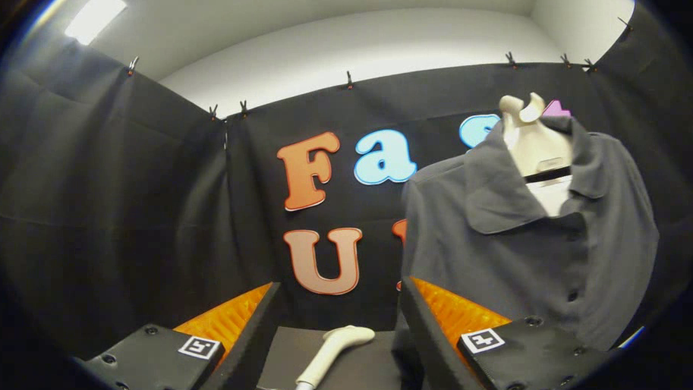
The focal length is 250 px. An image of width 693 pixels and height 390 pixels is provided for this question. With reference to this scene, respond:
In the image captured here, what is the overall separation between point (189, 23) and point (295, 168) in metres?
1.721

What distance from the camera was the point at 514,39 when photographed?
1.013 meters

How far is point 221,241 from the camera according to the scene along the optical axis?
1098 mm

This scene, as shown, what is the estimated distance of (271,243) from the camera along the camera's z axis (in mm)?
1138

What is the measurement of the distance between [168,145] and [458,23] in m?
1.869

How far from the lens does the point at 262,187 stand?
1193mm

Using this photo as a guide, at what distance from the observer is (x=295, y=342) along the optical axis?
0.507m

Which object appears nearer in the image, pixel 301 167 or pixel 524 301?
pixel 524 301

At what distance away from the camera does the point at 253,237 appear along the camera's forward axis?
1.160 m

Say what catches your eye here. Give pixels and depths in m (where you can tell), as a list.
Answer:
- grey box (330, 380)
- cream hanger form (539, 146)
- dark grey collared shirt (527, 243): 0.239 m

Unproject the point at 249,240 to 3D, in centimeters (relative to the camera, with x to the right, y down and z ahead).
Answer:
(-48.5, 26.9, 116.4)

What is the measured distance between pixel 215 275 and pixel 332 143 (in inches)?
35.26

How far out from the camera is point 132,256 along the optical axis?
579 millimetres

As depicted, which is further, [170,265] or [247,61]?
[247,61]

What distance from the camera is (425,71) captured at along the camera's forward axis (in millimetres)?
1039

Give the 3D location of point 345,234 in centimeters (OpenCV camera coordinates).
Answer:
(-0.2, 18.8, 102.9)

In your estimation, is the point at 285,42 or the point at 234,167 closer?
the point at 234,167

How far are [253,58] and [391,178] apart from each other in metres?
1.453
